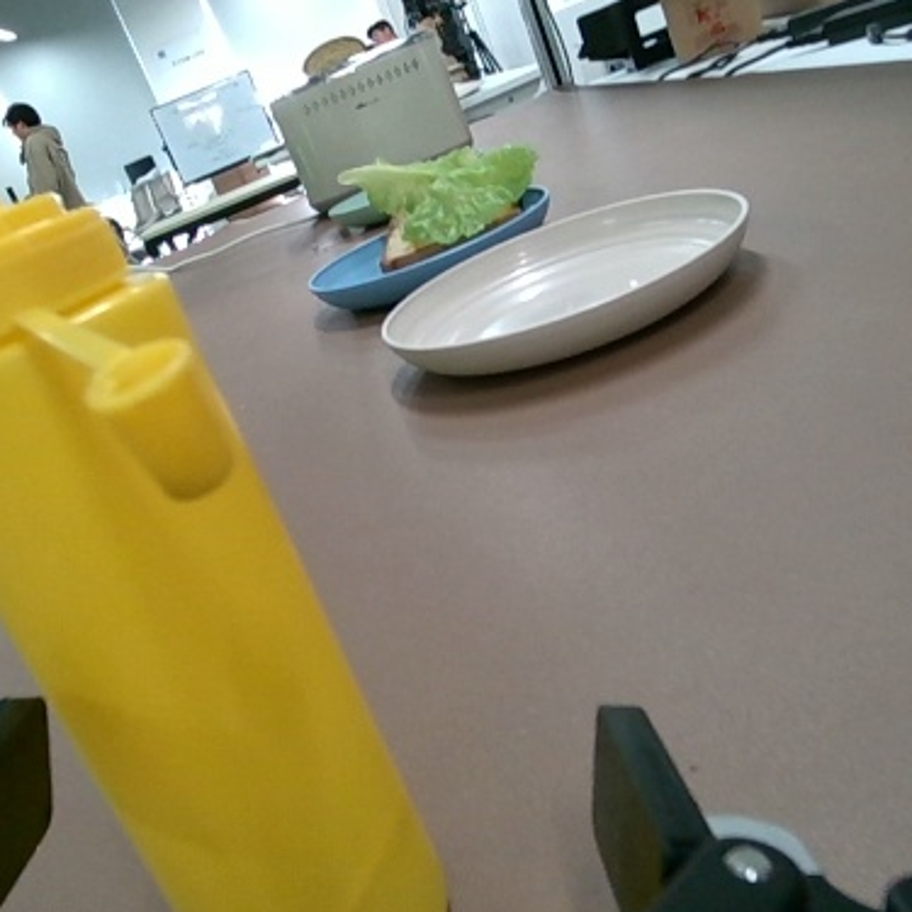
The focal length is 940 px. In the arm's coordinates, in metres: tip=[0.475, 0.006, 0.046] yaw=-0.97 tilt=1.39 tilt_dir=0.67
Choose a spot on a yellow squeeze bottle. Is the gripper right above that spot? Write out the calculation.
Yellow squeeze bottle: pixel (59, 417)
Spot straight below the gripper: (330, 726)
Gap right in the picture ≈ -0.007 m
Gap up in the picture ≈ -0.018 m (as if seen from straight overhead; perspective puts the point's pixel above the landing spot)
Picture right, in the arm's axes = (cos(yaw), sin(yaw)) = (cos(-0.97), sin(-0.97)) = (0.565, -0.825)
Picture up, in the arm's axes = (-sin(yaw), cos(yaw)) = (0.825, 0.565)
Move = gap right × picture right + gap up × picture up = -0.007 × (0.565, -0.825) + (-0.018) × (0.825, 0.565) = (-0.019, -0.004) m
Goal = tip + move = (0.475, 0.006) + (-0.019, -0.004) = (0.456, 0.002) m
Distance to move = √((-0.019)² + (-0.004)²) = 0.019 m
Lined up (within 0.02 m)? 0.019 < 0.02, so yes
